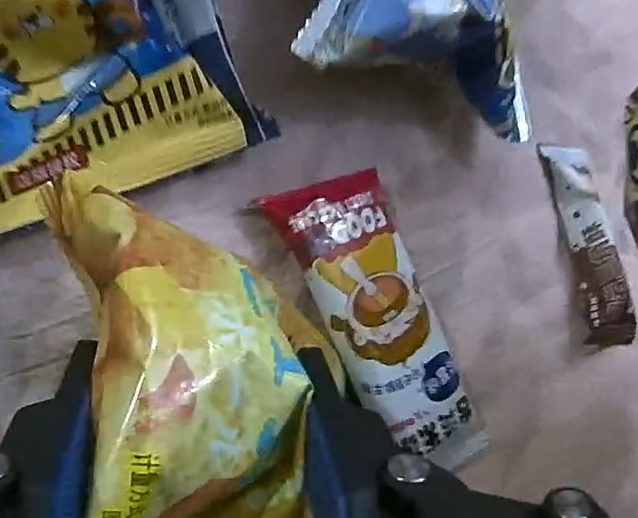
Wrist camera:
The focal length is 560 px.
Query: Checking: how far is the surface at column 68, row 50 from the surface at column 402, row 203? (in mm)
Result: As the crow flies, the surface at column 68, row 50 to the surface at column 402, row 203 is 119 mm.
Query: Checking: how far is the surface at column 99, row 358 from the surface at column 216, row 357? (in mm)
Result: As the crow flies, the surface at column 99, row 358 to the surface at column 216, row 357 is 21 mm.
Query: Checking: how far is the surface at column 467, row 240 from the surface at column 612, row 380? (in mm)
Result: As the crow flies, the surface at column 467, row 240 to the surface at column 612, row 380 is 98 mm.
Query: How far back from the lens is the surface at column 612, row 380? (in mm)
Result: Looking through the camera, the surface at column 612, row 380 is about 219 mm away.
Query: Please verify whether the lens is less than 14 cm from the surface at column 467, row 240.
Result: no
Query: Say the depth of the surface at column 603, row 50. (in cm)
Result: The surface at column 603, row 50 appears at a camera distance of 25.8 cm.
